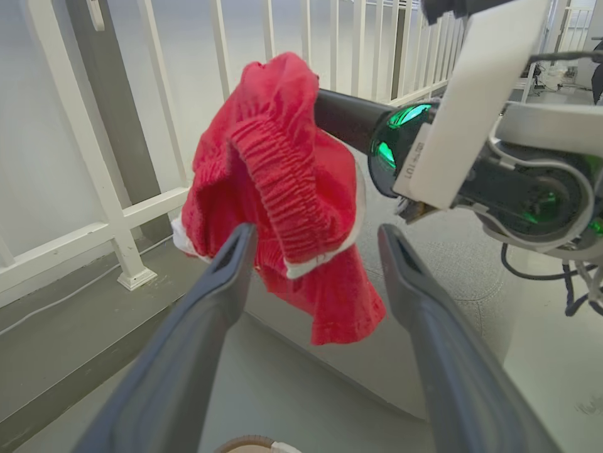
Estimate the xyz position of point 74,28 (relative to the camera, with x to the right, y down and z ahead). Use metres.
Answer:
(-0.535, -0.465, 0.686)

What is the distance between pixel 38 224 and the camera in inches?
30.79

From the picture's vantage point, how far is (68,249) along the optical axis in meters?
0.633

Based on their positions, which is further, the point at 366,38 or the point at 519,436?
the point at 366,38

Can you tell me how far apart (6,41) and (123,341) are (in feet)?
2.285

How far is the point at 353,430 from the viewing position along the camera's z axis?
0.554 m

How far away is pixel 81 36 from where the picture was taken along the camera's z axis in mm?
693

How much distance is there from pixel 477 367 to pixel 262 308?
558mm

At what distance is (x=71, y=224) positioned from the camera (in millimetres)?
844

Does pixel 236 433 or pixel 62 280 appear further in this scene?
pixel 62 280

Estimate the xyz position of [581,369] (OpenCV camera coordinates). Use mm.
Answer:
(596, 304, 624)

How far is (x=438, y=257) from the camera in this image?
429 millimetres

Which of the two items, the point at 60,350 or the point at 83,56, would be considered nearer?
the point at 60,350

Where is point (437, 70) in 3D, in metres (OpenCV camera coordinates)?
(1.148, -1.320, 2.499)

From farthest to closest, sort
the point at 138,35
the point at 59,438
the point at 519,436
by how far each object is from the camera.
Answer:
1. the point at 138,35
2. the point at 59,438
3. the point at 519,436

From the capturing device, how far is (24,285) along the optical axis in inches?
29.99

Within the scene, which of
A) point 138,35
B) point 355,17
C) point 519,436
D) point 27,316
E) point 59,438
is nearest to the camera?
point 519,436

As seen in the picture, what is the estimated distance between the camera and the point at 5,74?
641mm

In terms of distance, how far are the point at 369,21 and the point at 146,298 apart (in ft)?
5.157

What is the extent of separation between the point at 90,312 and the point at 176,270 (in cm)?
21.0

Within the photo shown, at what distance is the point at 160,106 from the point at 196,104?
137 millimetres

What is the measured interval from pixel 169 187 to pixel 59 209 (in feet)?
0.988

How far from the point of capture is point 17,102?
2.213 ft
